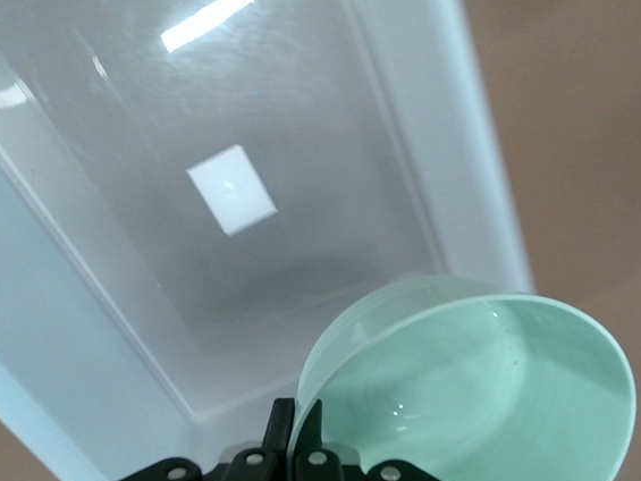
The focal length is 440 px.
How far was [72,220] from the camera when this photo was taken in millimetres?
262

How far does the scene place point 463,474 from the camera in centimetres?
18.1

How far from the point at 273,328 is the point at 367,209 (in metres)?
0.104

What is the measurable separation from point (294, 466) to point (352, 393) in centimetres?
6.7

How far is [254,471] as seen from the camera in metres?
0.110

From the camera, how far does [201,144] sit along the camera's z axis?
25.7cm

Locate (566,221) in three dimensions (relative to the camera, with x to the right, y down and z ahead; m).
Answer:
(0.171, -0.013, 0.303)

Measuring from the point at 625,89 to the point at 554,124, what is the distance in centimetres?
4.9

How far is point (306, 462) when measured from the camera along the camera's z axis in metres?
0.114

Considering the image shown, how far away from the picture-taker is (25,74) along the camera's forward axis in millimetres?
235

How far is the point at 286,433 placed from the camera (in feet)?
0.437

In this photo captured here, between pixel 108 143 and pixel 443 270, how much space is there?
0.225 meters

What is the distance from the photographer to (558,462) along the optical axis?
0.528ft

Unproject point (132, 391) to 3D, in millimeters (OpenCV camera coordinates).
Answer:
(-119, 96, 273)

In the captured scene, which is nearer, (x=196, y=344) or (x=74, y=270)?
(x=74, y=270)

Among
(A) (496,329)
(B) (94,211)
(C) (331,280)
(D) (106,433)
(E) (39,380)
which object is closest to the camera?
(A) (496,329)

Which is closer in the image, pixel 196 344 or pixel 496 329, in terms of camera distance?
pixel 496 329

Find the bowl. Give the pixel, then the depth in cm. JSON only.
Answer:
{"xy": [491, 402], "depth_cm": 18.4}
